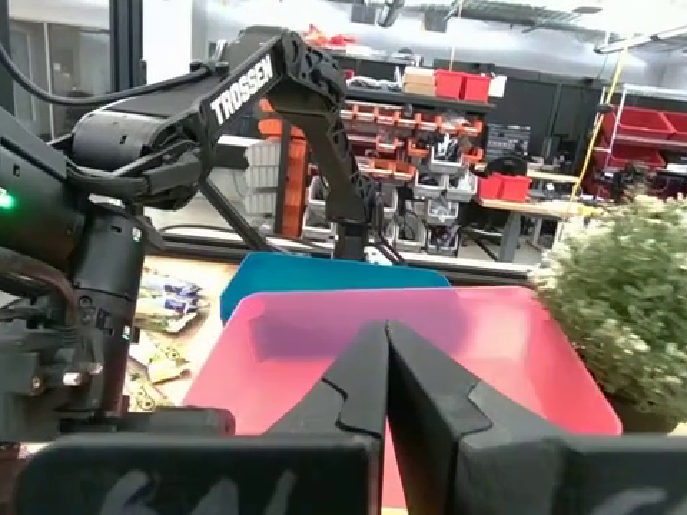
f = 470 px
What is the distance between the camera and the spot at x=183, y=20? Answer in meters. It's 4.057 meters away.
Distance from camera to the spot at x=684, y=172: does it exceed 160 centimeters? Yes.
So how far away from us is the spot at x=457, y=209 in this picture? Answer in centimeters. Approximately 230.3 centimeters.
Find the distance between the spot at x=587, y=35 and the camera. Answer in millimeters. It's 4167 millimeters away.
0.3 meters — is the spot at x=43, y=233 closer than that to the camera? Yes.
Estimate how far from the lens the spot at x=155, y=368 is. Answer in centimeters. That's 42.6 centimeters.
